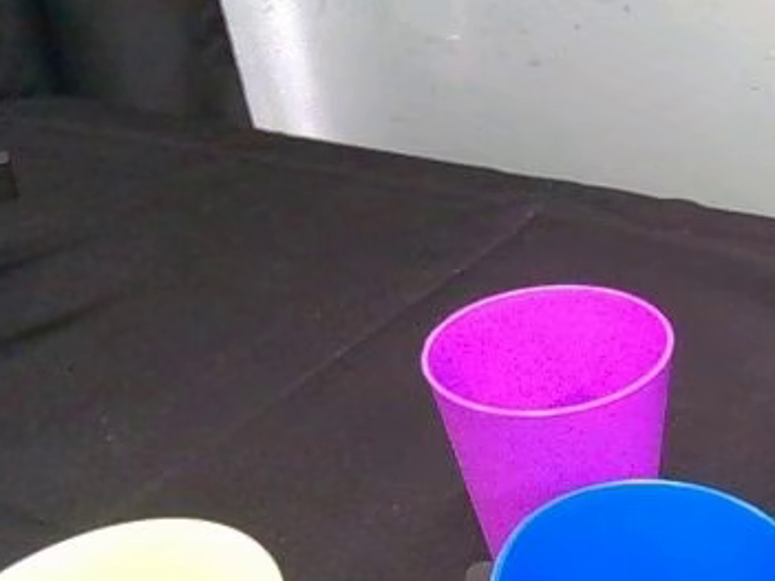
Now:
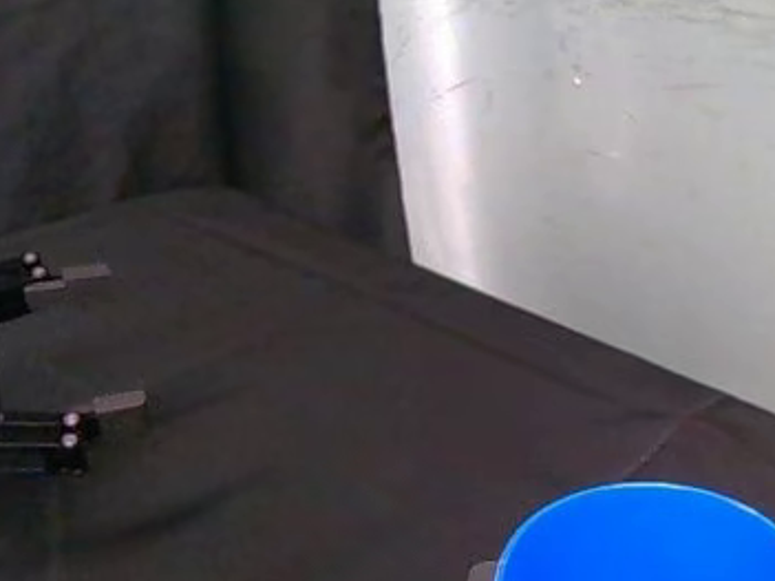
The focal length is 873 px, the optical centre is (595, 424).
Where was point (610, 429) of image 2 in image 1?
[476, 218]
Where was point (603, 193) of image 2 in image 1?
[448, 78]
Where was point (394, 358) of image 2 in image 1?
[257, 195]
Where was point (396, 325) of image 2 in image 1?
[255, 173]
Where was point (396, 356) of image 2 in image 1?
[259, 193]
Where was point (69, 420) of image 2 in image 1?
out of view
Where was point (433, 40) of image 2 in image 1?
out of view
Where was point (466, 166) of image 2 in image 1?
[308, 76]
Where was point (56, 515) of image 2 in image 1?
out of view
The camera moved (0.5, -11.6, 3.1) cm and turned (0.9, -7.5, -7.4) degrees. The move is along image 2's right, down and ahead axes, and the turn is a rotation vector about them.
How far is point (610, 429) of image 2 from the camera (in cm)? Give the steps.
Match in image 1: (476, 218)
Lens distortion: small
Without the rotation = (476, 218) rotated by (-0.9, 7.5, 7.4) degrees = (617, 228)
Disparity in y = 228 - 429 = -201 px
Pixels from centre = 228 - 424 = -196 px
Depth = (focal length * move down - pixels from centre * move ahead) / disparity = (873 * (-11.6) - (-196) * 3.1) / (-201) = (-10126.8 - (-607.6)) / (-201) = -9519.2 / (-201) = 47.4 cm
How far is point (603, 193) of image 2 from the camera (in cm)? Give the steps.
Match in image 1: (448, 78)
Lens distortion: small
Without the rotation = (448, 78) rotated by (-0.9, 7.5, 7.4) degrees = (608, 89)
Disparity in y = 89 - 193 = -104 px
Pixels from centre = 89 - 424 = -335 px
Depth = (focal length * move down - pixels from centre * move ahead) / disparity = (873 * (-11.6) - (-335) * 3.1) / (-104) = (-10126.8 - (-1038.5)) / (-104) = -9088.3 / (-104) = 87.4 cm
